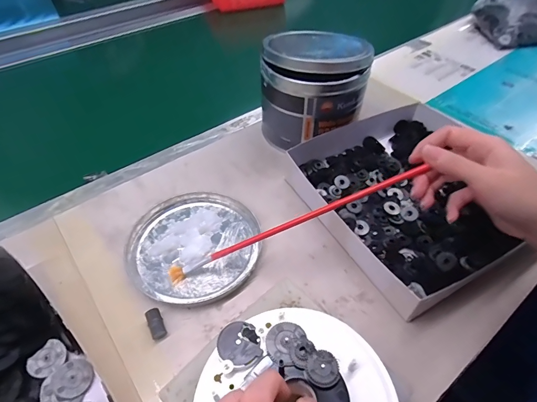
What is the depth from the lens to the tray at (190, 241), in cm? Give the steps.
Opposite edges: (125, 248), (260, 248)
True size parallel to the image plane ≈ 13.4 cm
Size in the image = 260 - 125 = 135 px
Focal length ≈ 340 px
Depth = focal length · true size / size in the image = 340 · 13.4 / 135 = 33.7 cm
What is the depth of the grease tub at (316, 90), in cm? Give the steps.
Opposite edges: (286, 31), (286, 150)
True size parallel to the image plane ≈ 14.8 cm
Size in the image = 150 - 31 = 119 px
Depth = focal length · true size / size in the image = 340 · 14.8 / 119 = 42.3 cm
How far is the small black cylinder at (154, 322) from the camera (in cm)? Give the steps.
Opposite edges: (150, 309), (161, 339)
True size parallel to the image plane ≈ 2.7 cm
Size in the image = √((161 - 150)² + (339 - 309)²) = 32 px
Depth = focal length · true size / size in the image = 340 · 2.7 / 32 = 28.7 cm
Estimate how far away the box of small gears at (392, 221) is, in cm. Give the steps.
Opposite edges: (353, 122), (461, 287)
True size parallel to the image plane ≈ 21.7 cm
Size in the image = √((461 - 353)² + (287 - 122)²) = 197 px
Depth = focal length · true size / size in the image = 340 · 21.7 / 197 = 37.5 cm
